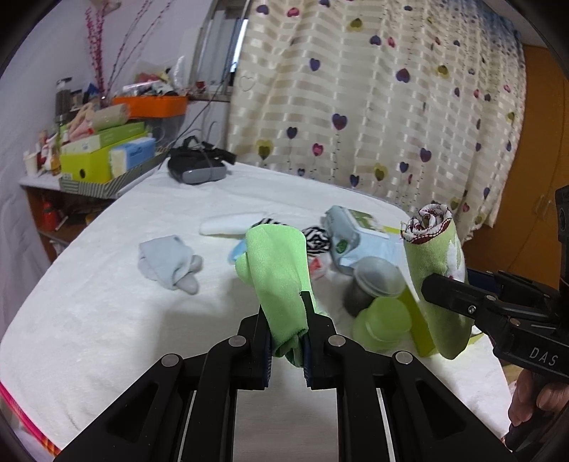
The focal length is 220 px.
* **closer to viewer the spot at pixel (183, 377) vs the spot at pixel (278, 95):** The spot at pixel (183, 377)
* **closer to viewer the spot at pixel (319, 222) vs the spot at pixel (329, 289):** The spot at pixel (329, 289)
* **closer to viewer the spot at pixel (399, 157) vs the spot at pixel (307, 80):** The spot at pixel (307, 80)
